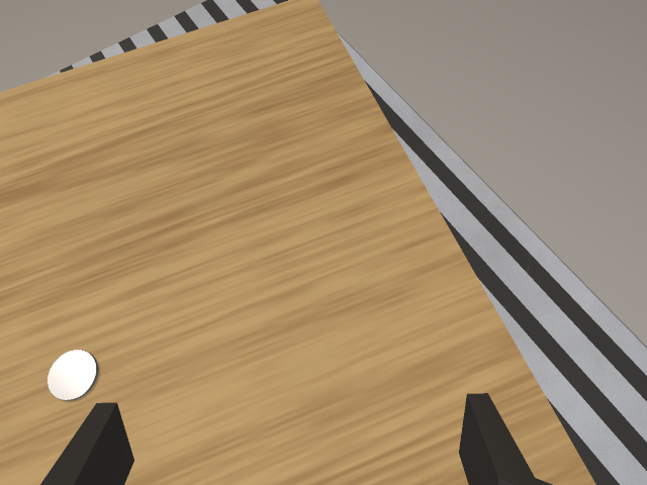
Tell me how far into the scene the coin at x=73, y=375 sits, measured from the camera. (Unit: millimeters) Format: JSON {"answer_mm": 214}
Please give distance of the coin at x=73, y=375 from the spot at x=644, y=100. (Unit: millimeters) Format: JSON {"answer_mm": 1646}
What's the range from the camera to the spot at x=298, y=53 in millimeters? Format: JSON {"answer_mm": 295}
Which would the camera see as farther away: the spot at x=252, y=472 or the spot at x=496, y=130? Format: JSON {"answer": "spot at x=496, y=130"}
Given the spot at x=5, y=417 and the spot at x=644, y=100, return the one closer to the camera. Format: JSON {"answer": "spot at x=5, y=417"}
